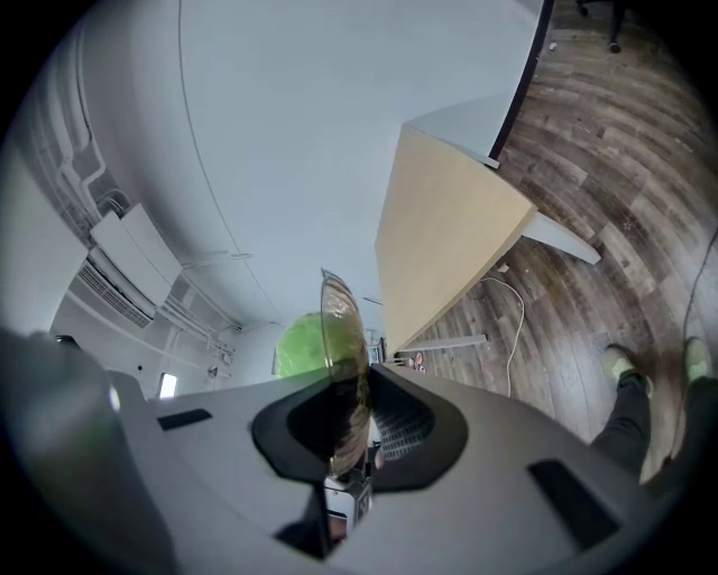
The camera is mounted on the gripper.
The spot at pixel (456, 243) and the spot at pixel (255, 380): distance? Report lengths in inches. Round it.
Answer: roughly 135 in
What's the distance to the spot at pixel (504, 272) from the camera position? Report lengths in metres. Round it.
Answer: 0.92 m or so.
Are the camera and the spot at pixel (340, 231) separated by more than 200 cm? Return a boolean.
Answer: false
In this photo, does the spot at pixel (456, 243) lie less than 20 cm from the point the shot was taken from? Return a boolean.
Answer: false
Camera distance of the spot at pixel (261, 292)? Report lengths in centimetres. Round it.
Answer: Close to 209 cm.
